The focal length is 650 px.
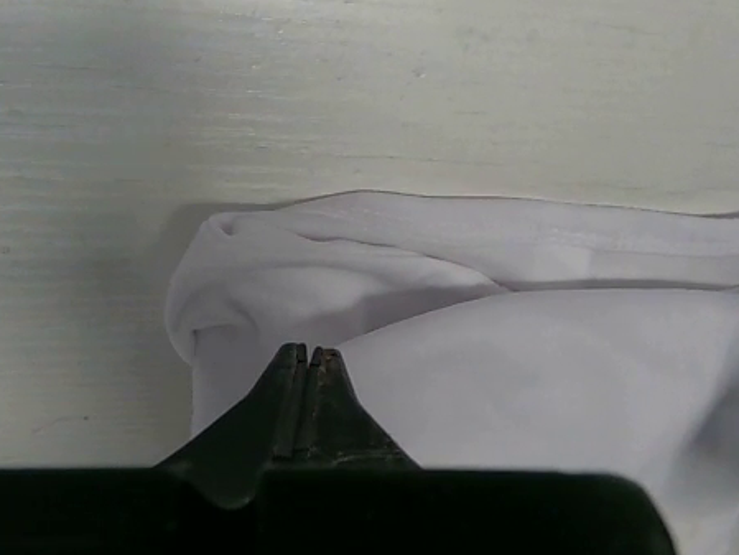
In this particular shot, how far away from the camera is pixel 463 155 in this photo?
0.18 metres

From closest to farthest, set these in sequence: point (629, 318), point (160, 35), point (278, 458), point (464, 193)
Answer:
point (278, 458), point (160, 35), point (464, 193), point (629, 318)

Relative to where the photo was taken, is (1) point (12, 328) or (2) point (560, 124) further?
(2) point (560, 124)

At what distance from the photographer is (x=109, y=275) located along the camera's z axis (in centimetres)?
16.5

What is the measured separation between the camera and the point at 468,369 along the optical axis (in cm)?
19.7

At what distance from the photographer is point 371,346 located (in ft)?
0.61

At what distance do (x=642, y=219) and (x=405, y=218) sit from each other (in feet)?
0.27

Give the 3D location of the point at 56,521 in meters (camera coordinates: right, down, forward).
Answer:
(-0.016, 0.013, 0.032)

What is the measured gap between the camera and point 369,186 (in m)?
0.18

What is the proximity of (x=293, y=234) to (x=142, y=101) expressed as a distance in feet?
0.17

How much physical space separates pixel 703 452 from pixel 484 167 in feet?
0.48

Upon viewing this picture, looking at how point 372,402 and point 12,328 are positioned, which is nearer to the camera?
point 12,328

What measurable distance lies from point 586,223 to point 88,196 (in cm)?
14.6

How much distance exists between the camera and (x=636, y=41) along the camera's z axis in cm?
18.7

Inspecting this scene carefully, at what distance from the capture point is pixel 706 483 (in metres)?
0.26

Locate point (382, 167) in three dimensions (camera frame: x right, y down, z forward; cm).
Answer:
(0.3, -3.0, 17.8)

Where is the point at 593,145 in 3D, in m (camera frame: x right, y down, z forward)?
(0.067, -0.039, 0.197)

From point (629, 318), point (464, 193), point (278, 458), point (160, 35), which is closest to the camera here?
point (278, 458)

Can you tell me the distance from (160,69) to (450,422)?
0.426ft

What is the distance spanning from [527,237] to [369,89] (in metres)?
0.07

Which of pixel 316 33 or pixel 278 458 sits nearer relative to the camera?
pixel 278 458

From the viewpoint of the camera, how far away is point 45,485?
1.31 inches

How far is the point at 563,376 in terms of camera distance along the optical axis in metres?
0.21
